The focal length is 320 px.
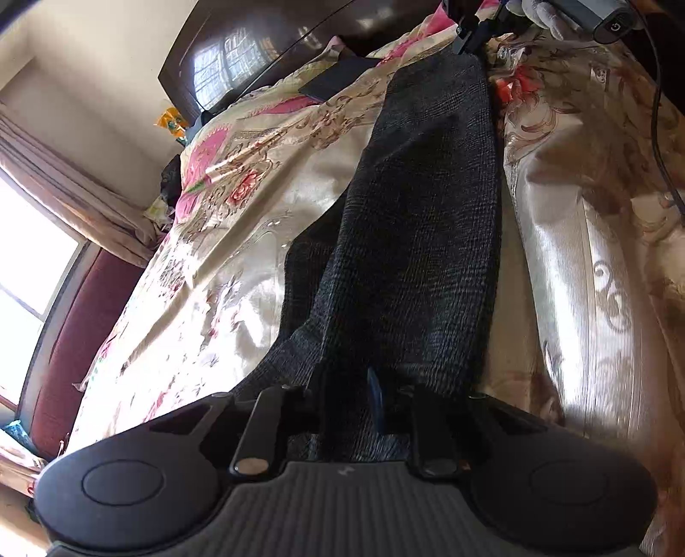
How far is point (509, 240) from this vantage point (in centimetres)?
16.1

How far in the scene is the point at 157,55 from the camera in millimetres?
1015

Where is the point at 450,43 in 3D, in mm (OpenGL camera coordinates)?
(152, 373, -336)

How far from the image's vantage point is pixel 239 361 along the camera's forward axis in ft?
0.902

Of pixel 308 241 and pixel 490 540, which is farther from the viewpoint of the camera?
pixel 308 241

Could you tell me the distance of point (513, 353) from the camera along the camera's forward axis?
0.132 m

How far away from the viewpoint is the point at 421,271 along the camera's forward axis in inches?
6.98

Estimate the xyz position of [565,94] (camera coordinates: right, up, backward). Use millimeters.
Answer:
(157, 146, -151)

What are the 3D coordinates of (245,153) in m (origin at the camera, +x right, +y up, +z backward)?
(-0.240, 0.347, -0.681)

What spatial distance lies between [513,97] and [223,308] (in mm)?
364

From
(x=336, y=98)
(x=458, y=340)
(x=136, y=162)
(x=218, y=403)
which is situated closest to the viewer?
(x=218, y=403)

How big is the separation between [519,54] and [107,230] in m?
2.306

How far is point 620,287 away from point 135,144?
8.812 feet

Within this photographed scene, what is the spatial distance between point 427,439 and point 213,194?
82.3 cm

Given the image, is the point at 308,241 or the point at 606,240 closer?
the point at 606,240

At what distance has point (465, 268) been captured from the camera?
0.161 meters

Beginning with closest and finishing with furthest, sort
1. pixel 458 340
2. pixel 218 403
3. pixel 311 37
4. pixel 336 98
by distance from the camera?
pixel 218 403 → pixel 458 340 → pixel 336 98 → pixel 311 37

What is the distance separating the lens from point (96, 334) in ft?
5.372

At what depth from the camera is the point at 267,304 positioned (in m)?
0.293

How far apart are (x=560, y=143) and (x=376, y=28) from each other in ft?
2.536

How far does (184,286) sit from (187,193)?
0.526 m

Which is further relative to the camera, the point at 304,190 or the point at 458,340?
the point at 304,190

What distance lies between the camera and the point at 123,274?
1768 millimetres
